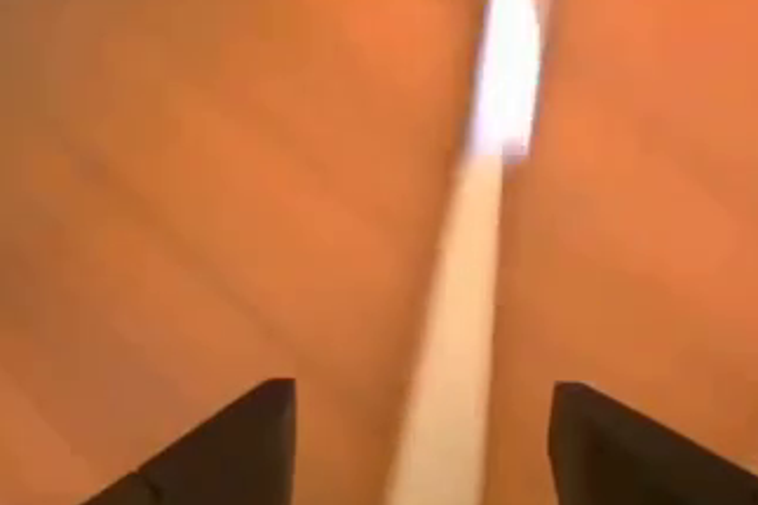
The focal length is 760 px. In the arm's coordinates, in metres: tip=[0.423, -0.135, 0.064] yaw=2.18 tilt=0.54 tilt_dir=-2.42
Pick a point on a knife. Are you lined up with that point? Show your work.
Knife: pixel (458, 362)
Going straight down, the gripper lands at: (430, 414)
Gap right in the picture ≈ 0.007 m
Gap up in the picture ≈ 0.012 m
Picture right, in the arm's axes = (cos(yaw), sin(yaw)) = (cos(2.18), sin(2.18)) = (-0.572, 0.820)
Picture up, in the arm's axes = (-sin(yaw), cos(yaw)) = (-0.820, -0.572)
Move = gap right × picture right + gap up × picture up = 0.007 × (-0.572, 0.820) + 0.012 × (-0.820, -0.572) = (-0.014, -0.001) m
Goal = tip + move = (0.423, -0.135) + (-0.014, -0.001) = (0.409, -0.136) m
Distance to move = √((-0.014)² + (-0.001)²) = 0.014 m
Lined up (within 0.02 m)? 0.014 < 0.02, so yes
